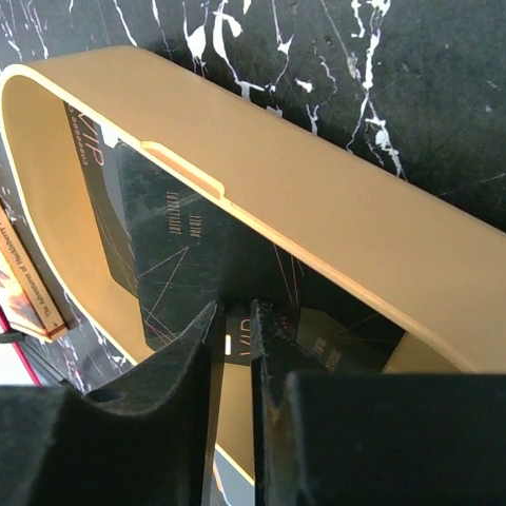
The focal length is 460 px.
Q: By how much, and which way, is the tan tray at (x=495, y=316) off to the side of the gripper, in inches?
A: Probably 1.8 inches right.
